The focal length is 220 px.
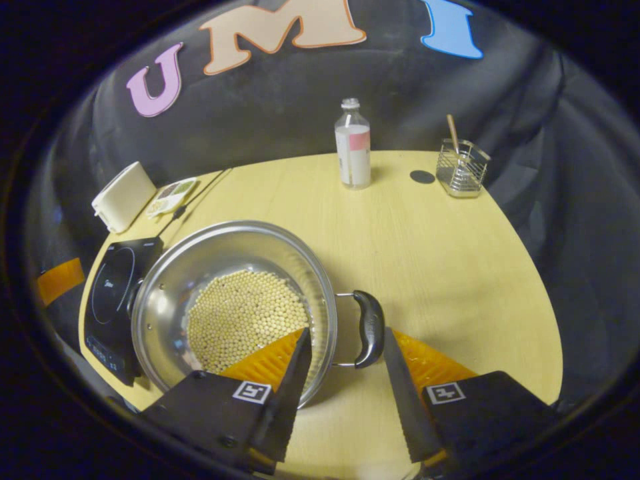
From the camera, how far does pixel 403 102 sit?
1.245ft

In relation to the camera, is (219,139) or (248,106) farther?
(219,139)

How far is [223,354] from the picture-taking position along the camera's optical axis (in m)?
0.221

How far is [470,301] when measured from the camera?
21.7 cm

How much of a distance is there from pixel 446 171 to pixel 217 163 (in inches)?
23.40

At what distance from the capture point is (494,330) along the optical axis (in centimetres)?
17.9

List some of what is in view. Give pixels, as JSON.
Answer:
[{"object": "wire holder", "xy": [461, 170]}, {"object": "clear bottle", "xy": [353, 147]}]

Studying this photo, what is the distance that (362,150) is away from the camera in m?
0.340

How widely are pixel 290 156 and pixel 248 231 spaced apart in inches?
14.94

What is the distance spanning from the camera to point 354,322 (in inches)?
9.14

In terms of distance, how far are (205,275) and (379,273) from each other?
24.4cm

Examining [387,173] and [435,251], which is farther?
[387,173]

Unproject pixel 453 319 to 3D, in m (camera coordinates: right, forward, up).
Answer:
(0.159, 0.207, -0.110)

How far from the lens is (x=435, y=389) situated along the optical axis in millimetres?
56

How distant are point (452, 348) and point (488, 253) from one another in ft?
0.594

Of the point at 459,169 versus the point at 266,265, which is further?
the point at 459,169

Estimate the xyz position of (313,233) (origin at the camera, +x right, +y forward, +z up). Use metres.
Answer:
(-0.011, 0.341, 0.011)

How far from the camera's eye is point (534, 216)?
0.457m
